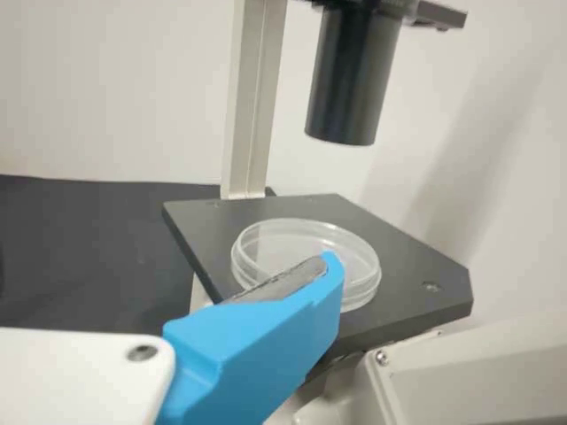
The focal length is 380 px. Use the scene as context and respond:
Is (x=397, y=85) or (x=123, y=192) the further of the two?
(x=123, y=192)

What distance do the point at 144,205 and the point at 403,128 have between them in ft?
1.833

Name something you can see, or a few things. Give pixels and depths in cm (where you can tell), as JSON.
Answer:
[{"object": "stage", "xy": [416, 283], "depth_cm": 25.6}, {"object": "petri dish", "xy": [304, 254]}]

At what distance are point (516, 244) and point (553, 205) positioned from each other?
0.046m

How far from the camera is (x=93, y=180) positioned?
2.902ft

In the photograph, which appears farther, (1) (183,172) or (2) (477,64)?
(1) (183,172)

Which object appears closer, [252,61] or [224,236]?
[224,236]

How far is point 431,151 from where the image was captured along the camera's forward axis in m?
0.432

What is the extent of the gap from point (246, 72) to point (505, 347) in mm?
358

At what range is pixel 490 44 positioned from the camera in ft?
1.199

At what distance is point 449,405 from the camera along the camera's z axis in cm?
16.8

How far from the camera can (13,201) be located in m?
0.759

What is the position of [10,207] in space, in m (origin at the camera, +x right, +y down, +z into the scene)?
(-0.513, -0.008, 0.731)

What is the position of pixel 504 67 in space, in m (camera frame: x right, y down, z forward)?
(0.200, -0.131, 0.355)

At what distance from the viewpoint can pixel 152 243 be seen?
67.5 centimetres

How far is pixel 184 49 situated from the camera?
2.667ft

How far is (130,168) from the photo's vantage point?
0.884 m

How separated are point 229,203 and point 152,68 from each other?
59.0 centimetres
